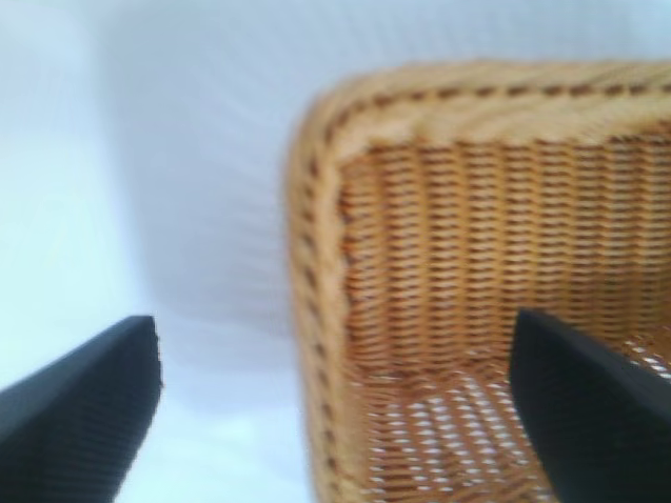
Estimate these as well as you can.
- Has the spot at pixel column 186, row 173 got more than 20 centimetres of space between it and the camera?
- yes
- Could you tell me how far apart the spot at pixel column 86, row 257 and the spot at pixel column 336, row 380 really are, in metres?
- 0.126 metres
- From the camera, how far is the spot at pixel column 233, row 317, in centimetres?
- 27.3 centimetres
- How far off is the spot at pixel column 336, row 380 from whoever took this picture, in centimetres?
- 21.6 centimetres
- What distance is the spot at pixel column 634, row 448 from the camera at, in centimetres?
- 7.8 centimetres
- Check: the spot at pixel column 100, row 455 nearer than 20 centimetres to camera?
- yes
